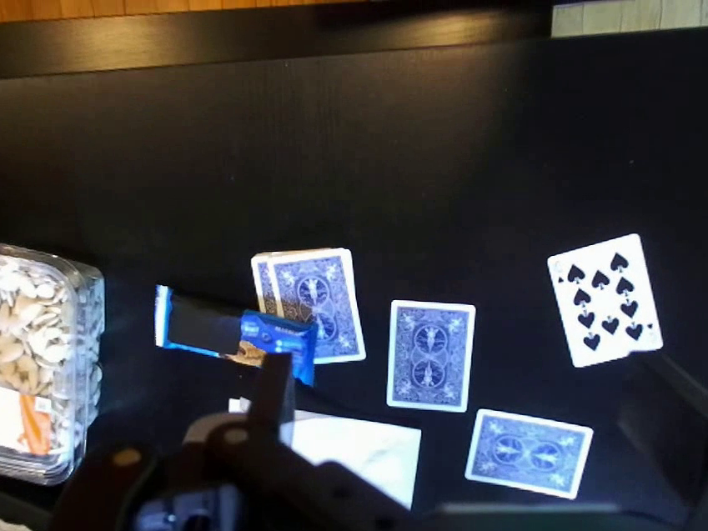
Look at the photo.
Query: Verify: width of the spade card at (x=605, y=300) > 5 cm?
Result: yes
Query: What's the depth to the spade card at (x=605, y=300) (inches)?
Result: 17.7 in
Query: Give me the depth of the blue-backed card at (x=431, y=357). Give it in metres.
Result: 0.482 m
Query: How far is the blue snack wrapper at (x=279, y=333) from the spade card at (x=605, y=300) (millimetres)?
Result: 245 mm
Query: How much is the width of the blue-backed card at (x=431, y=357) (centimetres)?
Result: 6.4 cm
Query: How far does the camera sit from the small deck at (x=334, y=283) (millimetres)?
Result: 471 mm
